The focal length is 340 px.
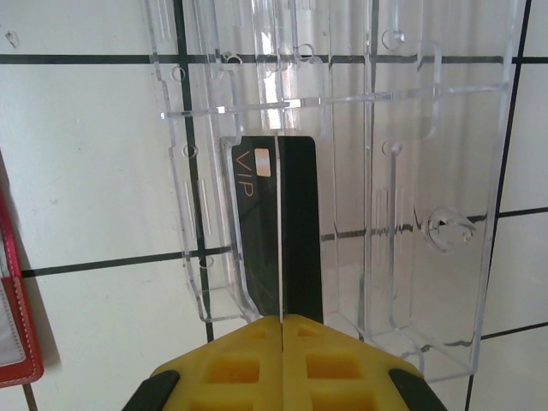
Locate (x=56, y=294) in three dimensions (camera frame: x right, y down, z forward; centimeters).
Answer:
(-11.3, 4.4, 17.4)

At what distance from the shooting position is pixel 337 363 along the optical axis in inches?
2.78

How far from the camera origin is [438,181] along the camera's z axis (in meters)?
0.21

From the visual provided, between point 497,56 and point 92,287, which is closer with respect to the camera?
point 92,287

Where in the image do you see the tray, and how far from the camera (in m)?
[411, 171], 0.206 m

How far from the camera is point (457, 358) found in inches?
10.18

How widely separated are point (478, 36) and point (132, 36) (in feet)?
0.62

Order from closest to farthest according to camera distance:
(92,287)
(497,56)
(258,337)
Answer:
(258,337), (92,287), (497,56)

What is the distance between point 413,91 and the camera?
193 mm

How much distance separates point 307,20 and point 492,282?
0.22 meters

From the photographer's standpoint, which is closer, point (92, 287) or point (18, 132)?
point (18, 132)

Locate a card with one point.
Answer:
[253, 223]

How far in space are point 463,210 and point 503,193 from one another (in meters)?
0.03

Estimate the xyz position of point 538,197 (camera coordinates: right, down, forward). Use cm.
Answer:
(18.7, -0.8, 23.6)

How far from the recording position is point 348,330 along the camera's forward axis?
226 mm

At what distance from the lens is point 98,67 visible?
0.15 meters

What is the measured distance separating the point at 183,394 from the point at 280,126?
14.4cm

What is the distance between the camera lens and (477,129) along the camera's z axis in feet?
0.69

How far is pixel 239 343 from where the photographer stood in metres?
0.07
